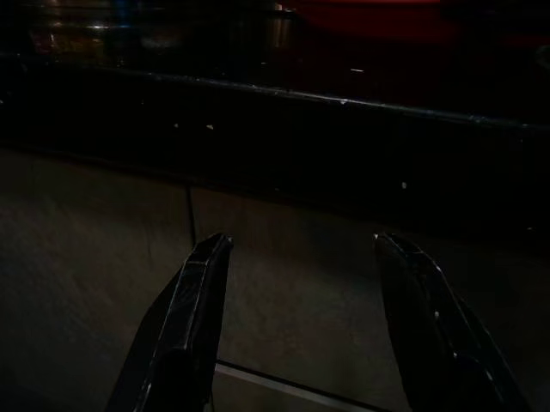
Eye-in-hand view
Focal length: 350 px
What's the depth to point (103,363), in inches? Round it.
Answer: 14 inches
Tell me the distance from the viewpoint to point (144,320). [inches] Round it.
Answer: 3 inches
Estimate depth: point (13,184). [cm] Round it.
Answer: 24 centimeters
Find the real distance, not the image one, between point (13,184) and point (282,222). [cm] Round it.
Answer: 19 centimeters
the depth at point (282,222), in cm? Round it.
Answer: 19 centimeters
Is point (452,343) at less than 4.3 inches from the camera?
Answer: yep
